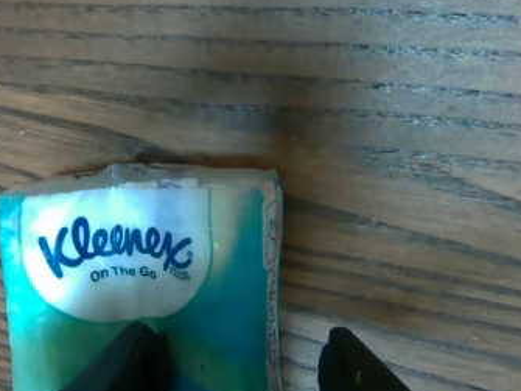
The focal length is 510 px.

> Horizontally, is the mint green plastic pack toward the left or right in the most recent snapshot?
left
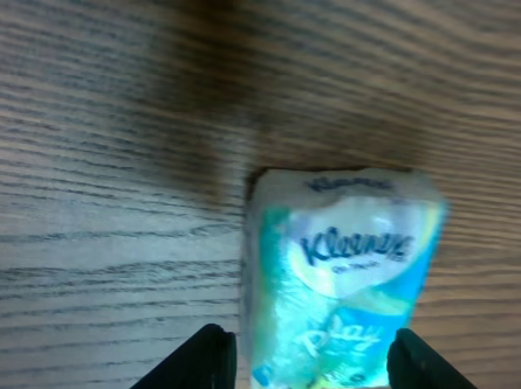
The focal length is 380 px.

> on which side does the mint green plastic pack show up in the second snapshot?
right
